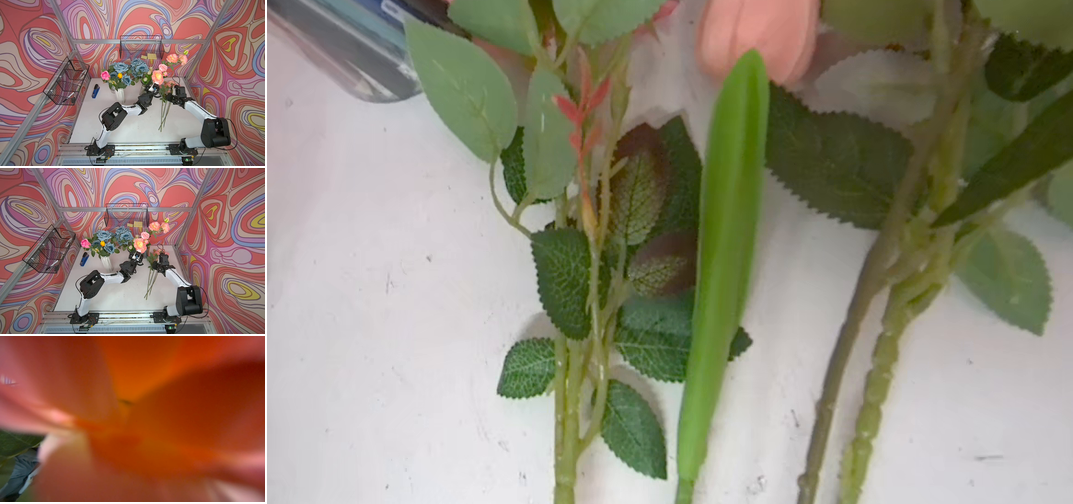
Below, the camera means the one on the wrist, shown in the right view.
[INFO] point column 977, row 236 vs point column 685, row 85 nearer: point column 977, row 236
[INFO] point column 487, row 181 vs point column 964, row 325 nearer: point column 964, row 325
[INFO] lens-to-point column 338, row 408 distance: 22.2 centimeters
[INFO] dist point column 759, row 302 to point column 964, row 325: 5.4 centimeters
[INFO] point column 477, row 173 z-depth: 23.5 centimeters
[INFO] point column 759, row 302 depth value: 21.1 centimeters
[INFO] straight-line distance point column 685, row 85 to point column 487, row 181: 8.0 centimeters
